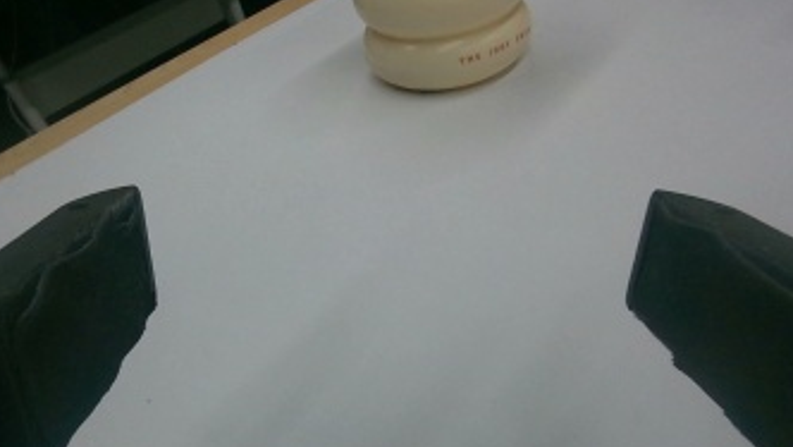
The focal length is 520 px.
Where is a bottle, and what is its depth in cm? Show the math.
Position in the image: (443, 10)
Endpoints: (361, 17), (529, 17)
Apparent size = 529 - 361 = 168 px
Real size: about 9.6 cm
Distance = focal length * real size / apparent size = 520 * 9.6 / 168 = 29.7 cm
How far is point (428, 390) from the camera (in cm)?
16.7
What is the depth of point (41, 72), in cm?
149.9
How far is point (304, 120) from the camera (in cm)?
31.9
